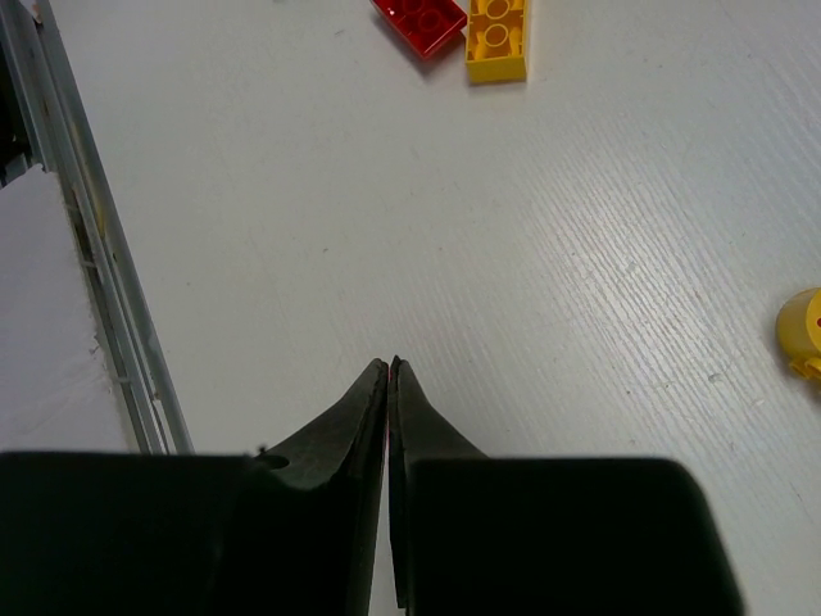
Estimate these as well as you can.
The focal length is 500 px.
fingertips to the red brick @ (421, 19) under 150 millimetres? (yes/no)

no

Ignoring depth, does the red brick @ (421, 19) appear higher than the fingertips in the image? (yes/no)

yes

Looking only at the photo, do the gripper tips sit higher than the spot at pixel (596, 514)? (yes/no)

yes

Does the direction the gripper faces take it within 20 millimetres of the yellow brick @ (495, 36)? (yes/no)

no

